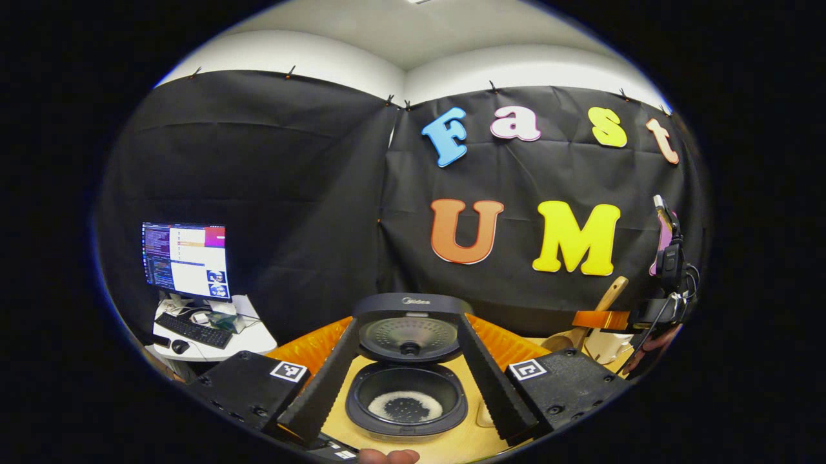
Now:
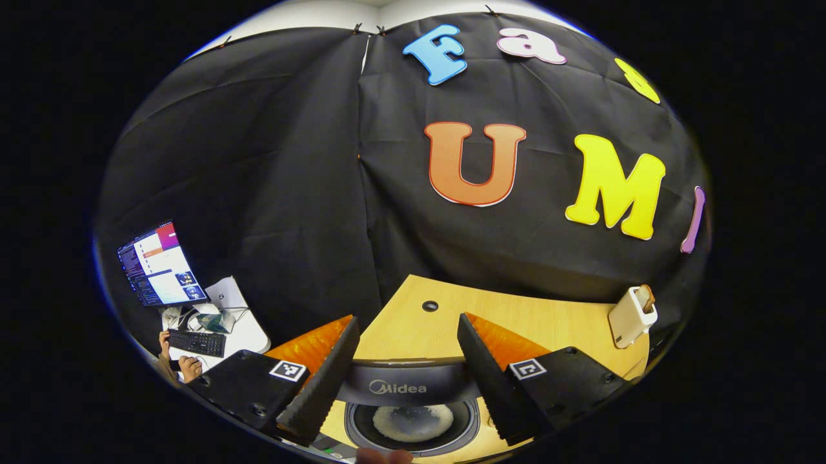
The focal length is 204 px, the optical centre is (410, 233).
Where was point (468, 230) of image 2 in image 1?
[457, 282]
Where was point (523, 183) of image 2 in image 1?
[500, 245]
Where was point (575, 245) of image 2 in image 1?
[542, 289]
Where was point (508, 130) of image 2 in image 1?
[491, 205]
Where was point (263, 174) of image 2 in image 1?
[302, 218]
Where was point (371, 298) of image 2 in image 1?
hidden
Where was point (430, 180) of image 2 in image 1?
[431, 244]
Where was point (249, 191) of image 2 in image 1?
[287, 228]
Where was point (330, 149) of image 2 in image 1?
[356, 210]
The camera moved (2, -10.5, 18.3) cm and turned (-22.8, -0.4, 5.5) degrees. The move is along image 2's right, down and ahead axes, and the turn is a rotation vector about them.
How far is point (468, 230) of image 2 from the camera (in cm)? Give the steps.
Match in image 1: (457, 282)
Lens distortion: too large to triangulate
Estimated depth: about 61.3 cm
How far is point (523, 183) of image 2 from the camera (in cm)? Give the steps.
Match in image 1: (500, 245)
Lens distortion: too large to triangulate
Estimated depth: about 49.6 cm
